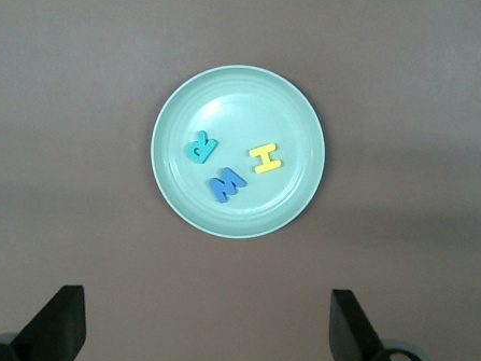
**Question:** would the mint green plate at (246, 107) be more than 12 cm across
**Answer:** yes

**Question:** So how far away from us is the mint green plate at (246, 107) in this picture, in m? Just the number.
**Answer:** 0.490

